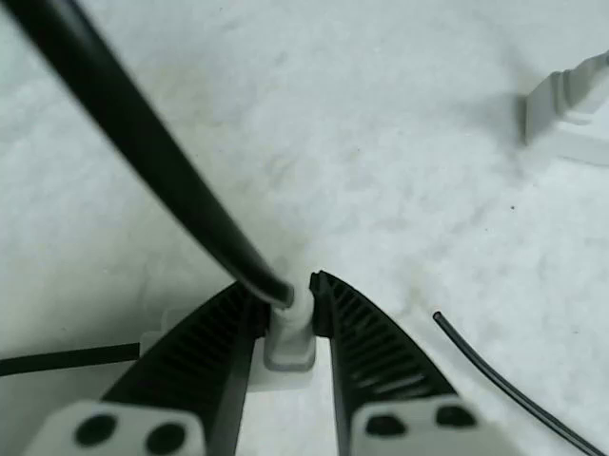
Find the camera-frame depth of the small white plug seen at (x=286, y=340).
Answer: The depth of the small white plug seen at (x=286, y=340) is 4.7 in.
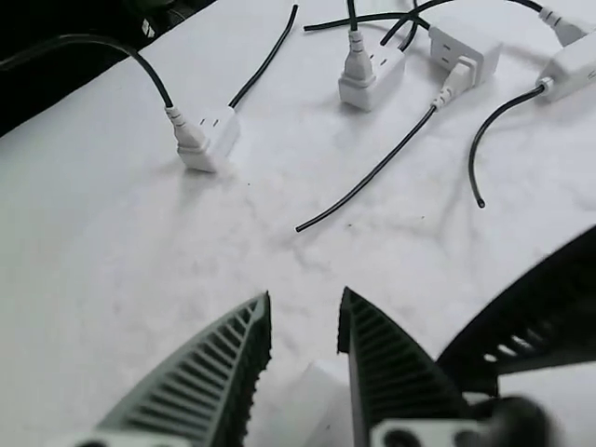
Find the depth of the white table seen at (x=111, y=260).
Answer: The depth of the white table seen at (x=111, y=260) is 9.9 in.
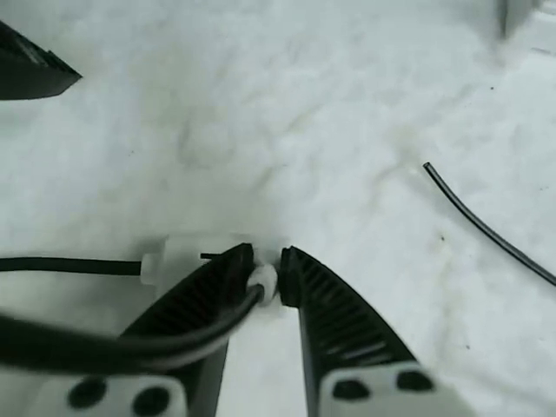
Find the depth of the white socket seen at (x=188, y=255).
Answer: The depth of the white socket seen at (x=188, y=255) is 5.9 in.
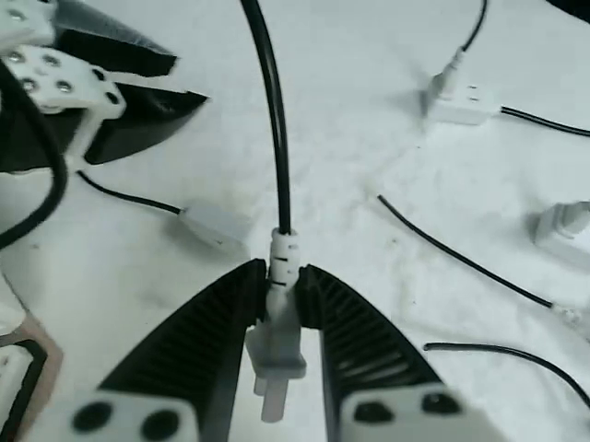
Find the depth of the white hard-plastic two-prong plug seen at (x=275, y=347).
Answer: The depth of the white hard-plastic two-prong plug seen at (x=275, y=347) is 5.1 in.
